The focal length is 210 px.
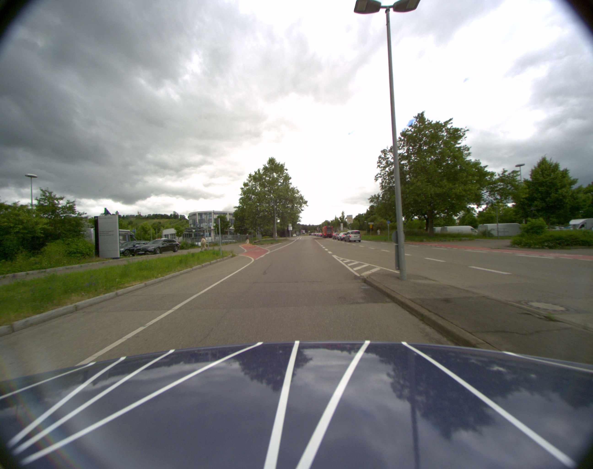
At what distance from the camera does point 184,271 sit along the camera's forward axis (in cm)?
957

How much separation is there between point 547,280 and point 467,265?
10.1ft

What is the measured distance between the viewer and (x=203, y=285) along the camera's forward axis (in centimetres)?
736

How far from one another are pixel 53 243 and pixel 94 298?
11.9 m

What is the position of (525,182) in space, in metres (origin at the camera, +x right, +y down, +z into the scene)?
(31.02, -7.39, 28.39)

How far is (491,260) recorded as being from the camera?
10.7 m

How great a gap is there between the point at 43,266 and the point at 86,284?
6739 mm

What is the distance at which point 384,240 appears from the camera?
3160 centimetres

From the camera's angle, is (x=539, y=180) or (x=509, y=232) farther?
(x=509, y=232)

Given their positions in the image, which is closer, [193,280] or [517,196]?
[193,280]

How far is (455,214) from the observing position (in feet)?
102

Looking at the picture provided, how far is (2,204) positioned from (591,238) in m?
34.9

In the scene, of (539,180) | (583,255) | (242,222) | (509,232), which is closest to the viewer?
(583,255)

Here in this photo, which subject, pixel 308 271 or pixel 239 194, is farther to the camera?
pixel 239 194

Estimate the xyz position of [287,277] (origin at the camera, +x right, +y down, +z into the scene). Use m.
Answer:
(-0.41, 1.59, 8.09)

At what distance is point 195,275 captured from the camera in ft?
31.0

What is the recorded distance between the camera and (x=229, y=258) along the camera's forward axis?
50.3 ft

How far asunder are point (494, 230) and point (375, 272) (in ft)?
108

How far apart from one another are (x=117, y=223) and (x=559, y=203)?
1820 inches

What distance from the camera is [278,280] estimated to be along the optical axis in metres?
7.77

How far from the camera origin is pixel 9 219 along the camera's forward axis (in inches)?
393

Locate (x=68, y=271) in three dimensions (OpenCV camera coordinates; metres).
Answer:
(-11.85, 1.77, 10.75)

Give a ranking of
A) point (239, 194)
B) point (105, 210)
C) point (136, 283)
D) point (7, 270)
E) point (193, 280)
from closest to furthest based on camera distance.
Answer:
point (136, 283) < point (193, 280) < point (7, 270) < point (105, 210) < point (239, 194)
